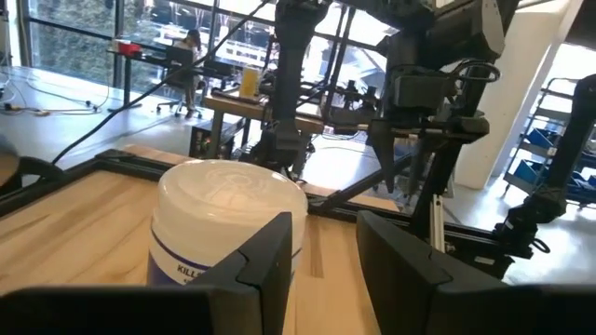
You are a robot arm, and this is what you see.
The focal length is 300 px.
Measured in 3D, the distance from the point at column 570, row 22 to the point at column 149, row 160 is 460.2 cm.
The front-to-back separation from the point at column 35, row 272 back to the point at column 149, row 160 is 35.0 cm.
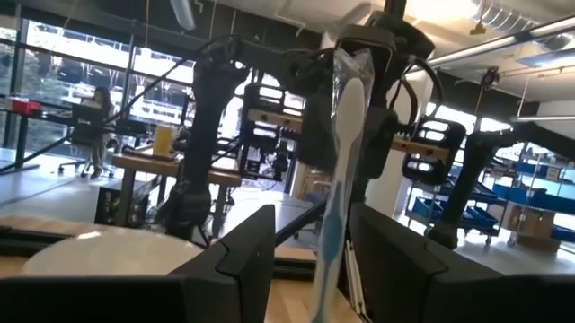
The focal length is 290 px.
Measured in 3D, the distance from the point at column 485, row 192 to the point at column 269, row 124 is 549.4 cm.
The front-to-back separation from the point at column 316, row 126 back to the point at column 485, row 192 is 446.0 cm.
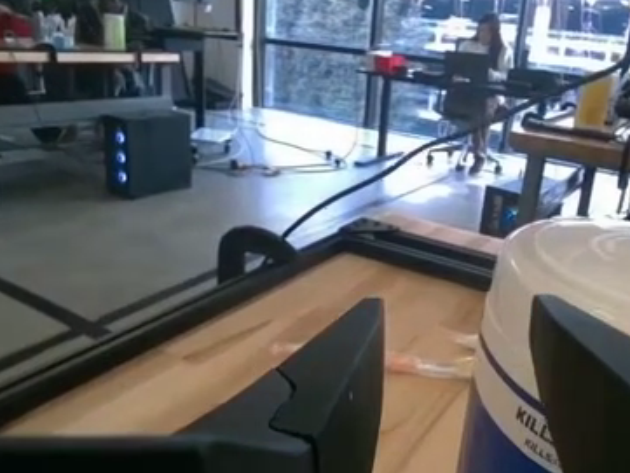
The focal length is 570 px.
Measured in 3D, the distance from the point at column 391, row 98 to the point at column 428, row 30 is 63.3 cm.
